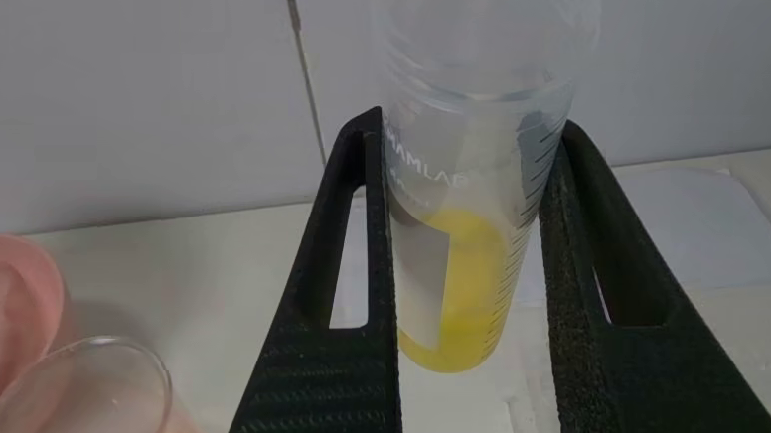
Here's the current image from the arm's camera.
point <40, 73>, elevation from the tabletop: 14.9 centimetres
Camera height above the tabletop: 37.4 centimetres
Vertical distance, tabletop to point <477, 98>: 31.4 centimetres
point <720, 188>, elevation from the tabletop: 0.0 centimetres
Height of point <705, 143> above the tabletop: 1.7 centimetres
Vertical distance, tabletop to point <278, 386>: 30.5 centimetres
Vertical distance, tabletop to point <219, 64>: 13.8 centimetres
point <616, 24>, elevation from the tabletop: 13.6 centimetres
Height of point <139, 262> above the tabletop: 0.0 centimetres
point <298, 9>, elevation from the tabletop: 17.0 centimetres
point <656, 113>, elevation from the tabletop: 5.4 centimetres
